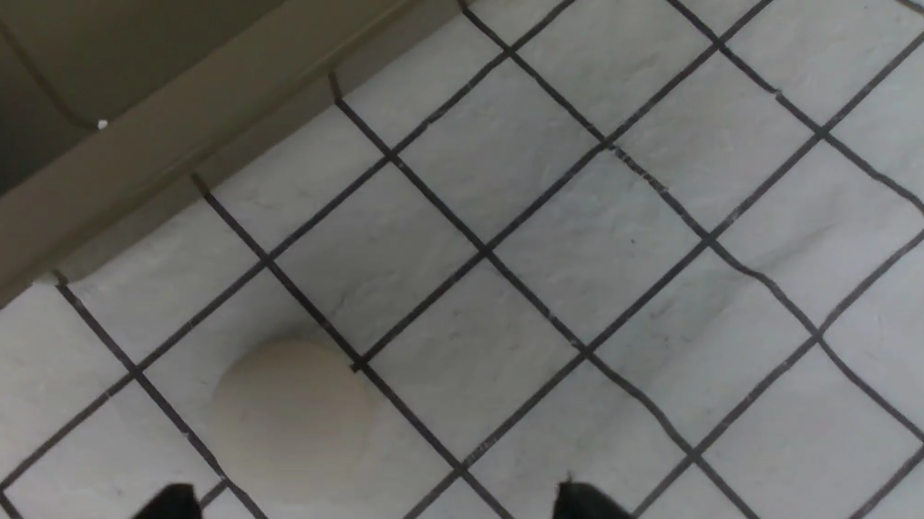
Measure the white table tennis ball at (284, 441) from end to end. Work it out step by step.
Actual span ~ 4.3 cm
Edge pixels: (271, 500), (307, 342)
Apparent span = sqrt((307 - 271)**2 + (500 - 342)**2) = 162 px
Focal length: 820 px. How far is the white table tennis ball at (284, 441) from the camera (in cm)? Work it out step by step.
Distance from the camera = focal length * actual span / apparent span = 820 * 4.3 / 162 = 21.8 cm
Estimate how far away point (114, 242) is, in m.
0.22
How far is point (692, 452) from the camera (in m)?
0.22
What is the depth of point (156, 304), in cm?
23.0
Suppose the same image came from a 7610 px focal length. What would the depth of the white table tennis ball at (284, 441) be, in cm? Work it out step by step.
Distance from the camera = focal length * actual span / apparent span = 7610 * 4.3 / 162 = 202.0 cm
